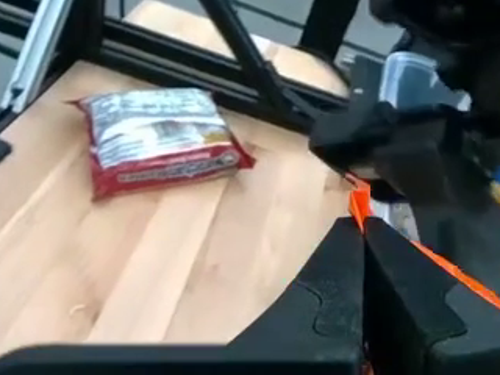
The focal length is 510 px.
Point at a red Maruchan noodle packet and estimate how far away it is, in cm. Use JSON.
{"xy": [166, 144], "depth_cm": 43.9}
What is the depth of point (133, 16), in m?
0.638
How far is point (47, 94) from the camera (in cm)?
48.3
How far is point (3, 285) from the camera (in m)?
0.335
